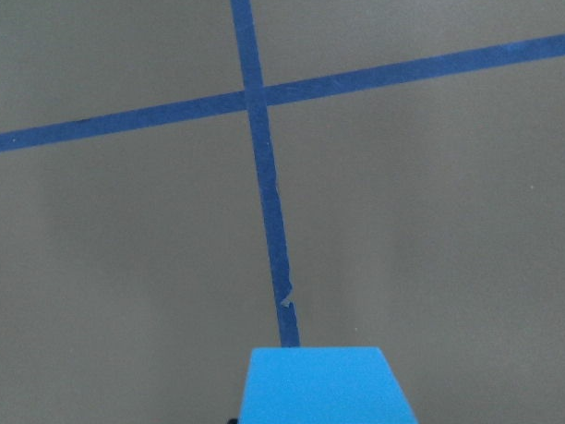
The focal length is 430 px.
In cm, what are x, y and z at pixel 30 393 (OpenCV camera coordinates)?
(-14.3, 10.3, 24.1)

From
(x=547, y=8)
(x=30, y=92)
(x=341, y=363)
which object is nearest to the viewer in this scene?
(x=341, y=363)

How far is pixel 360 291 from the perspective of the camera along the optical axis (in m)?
0.217

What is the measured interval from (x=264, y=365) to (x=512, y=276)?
0.482 feet

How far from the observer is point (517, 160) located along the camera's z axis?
206 millimetres

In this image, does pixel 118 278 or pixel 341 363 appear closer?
pixel 341 363

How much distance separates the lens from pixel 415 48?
20.8 cm

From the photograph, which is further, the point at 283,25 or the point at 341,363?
the point at 283,25

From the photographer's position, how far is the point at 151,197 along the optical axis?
0.227m

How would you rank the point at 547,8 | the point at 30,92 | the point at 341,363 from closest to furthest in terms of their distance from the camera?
the point at 341,363
the point at 547,8
the point at 30,92

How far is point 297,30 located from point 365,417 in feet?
0.593

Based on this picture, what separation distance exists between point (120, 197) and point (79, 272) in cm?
4.8

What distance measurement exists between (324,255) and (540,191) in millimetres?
109

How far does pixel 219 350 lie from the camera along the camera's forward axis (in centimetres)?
22.7

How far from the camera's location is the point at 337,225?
0.711ft

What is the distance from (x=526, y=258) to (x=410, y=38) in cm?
12.2

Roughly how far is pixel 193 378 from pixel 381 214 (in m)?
0.132

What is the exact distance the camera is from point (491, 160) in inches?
8.15

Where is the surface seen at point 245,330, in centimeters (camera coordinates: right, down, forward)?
(-2.0, 6.2, 22.5)

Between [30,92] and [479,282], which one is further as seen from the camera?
[30,92]

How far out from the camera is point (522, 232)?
0.207 metres

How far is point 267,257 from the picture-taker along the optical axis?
0.221 metres

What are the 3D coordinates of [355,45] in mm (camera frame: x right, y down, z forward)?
(37, -83, 211)
